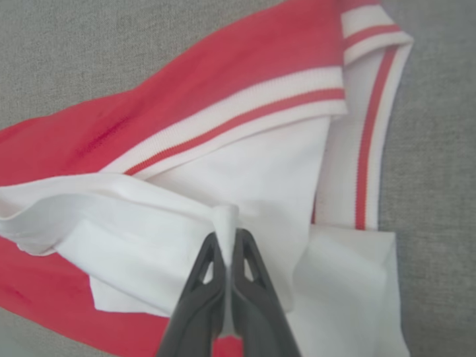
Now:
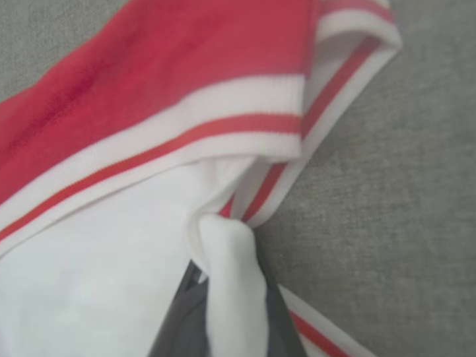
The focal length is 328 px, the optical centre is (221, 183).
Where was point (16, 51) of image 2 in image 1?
[104, 47]
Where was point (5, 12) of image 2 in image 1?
[93, 10]
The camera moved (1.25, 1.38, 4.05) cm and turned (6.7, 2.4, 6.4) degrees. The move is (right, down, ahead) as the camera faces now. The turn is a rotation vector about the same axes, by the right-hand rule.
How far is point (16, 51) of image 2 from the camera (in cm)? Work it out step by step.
In image 1: (104, 47)
Lens distortion: small
Without the rotation = (104, 47) rotated by (-6.7, -2.4, -6.4) degrees = (81, 102)
Shift in x = 81 − 16 = 65 px
Pixels from centre = 81 − 221 = -140 px
Depth = (focal length × move right − pixels from centre × move ahead) / shift = (328 × 1.25 − (-140) × 4.05) / 65 = (410 − (-567)) / 65 = 977 / 65 = 15.0 cm
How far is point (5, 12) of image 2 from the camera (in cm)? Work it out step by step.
In image 1: (93, 10)
Lens distortion: too large to triangulate
Estimated depth ≈ 15.6 cm
